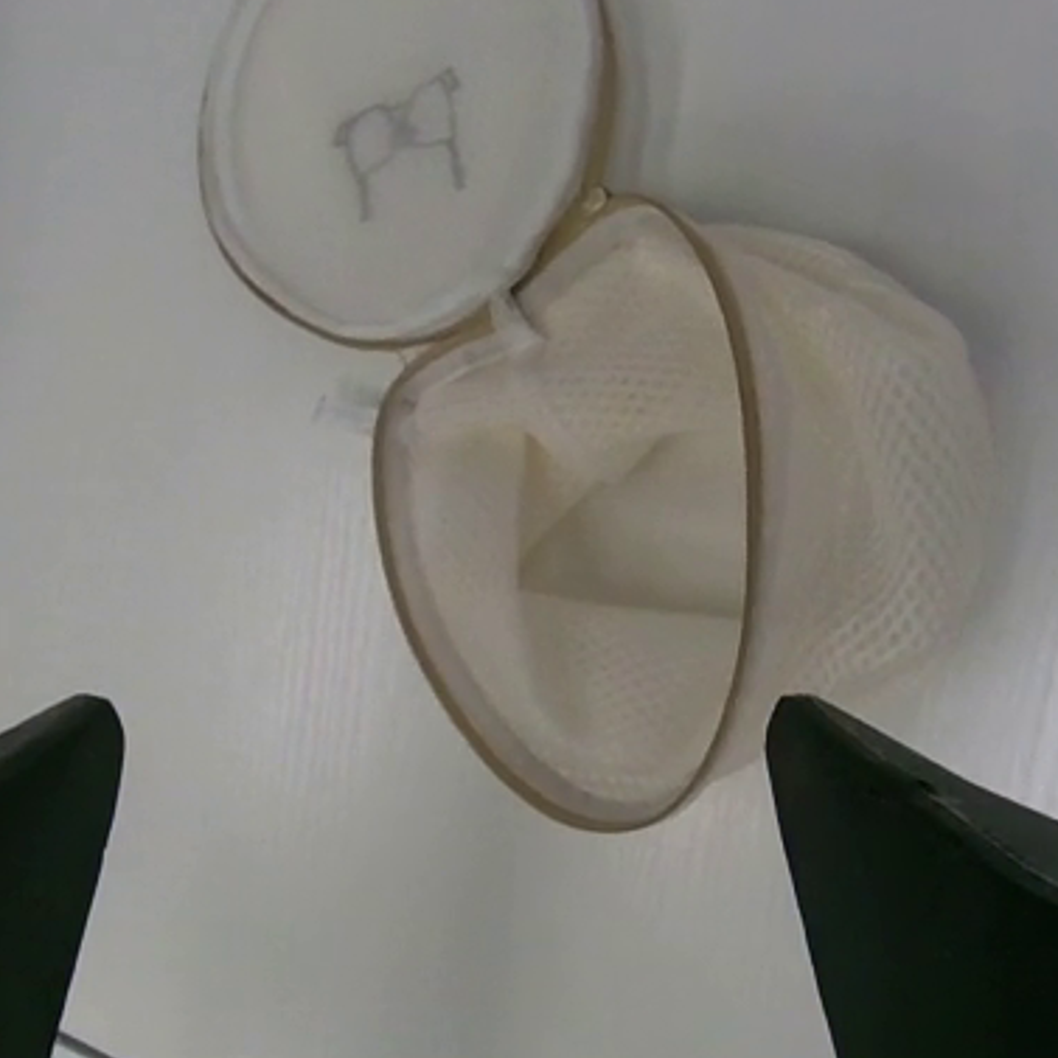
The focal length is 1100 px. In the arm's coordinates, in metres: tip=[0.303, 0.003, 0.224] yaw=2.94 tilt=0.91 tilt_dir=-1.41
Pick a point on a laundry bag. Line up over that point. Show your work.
Laundry bag: at (683, 456)
Spot straight below the gripper: (725, 615)
Offset right in the picture ≈ -0.015 m
Offset up in the picture ≈ 0.048 m
Picture right, in the arm's axes = (cos(yaw), sin(yaw)) = (cos(2.94), sin(2.94)) = (-0.980, 0.200)
Picture up, in the arm's axes = (-sin(yaw), cos(yaw)) = (-0.200, -0.980)
Move = offset right × picture right + offset up × picture up = -0.015 × (-0.980, 0.200) + 0.048 × (-0.200, -0.980) = (0.005, -0.050) m
Goal = tip + move = (0.303, 0.003) + (0.005, -0.050) = (0.308, -0.047) m
Distance to move = √(0.005² + (-0.050)²) = 0.050 m
Lined up to begin with (within 0.02 m)? 0.050 ≥ 0.02, so no
